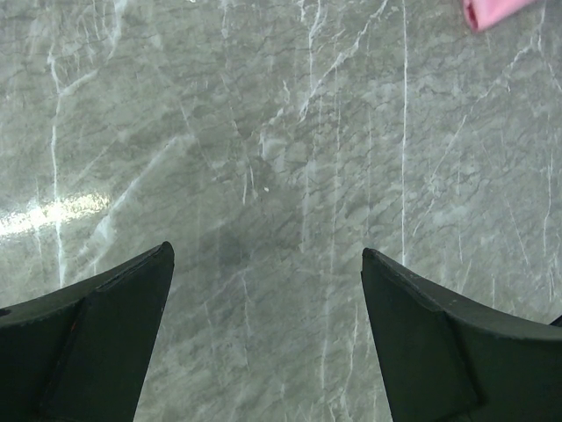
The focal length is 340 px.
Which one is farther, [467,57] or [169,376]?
[467,57]

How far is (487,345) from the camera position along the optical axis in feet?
0.19

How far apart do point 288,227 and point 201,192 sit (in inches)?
2.96

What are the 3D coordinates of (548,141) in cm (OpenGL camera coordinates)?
(33.4, 9.0, -42.2)

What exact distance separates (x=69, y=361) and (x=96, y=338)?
1.1cm

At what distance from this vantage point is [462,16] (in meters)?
0.38

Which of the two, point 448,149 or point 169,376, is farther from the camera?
point 448,149

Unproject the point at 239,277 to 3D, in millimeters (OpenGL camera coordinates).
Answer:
(-31, -49, -265)

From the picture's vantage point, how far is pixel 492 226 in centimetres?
37.6

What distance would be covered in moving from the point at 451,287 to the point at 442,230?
0.195ft

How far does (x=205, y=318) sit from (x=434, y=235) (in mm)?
234

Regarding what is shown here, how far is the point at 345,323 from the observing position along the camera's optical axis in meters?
0.30

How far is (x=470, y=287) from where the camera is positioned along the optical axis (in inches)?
14.09

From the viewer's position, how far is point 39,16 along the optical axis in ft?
0.73

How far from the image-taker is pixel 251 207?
27.2 centimetres

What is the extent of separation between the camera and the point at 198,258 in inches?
10.02

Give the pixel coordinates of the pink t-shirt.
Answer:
(492, 10)

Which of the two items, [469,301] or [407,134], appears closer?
[469,301]
